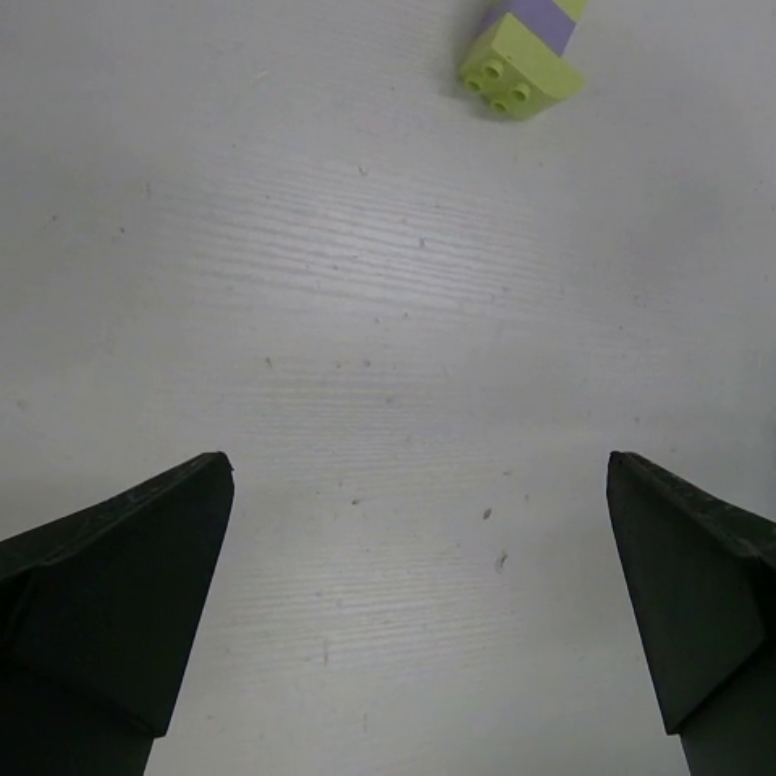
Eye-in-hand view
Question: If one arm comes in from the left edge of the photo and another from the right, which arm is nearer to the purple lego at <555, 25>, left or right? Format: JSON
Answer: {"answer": "right"}

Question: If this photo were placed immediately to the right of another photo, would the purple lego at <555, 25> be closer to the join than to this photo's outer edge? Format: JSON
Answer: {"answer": "no"}

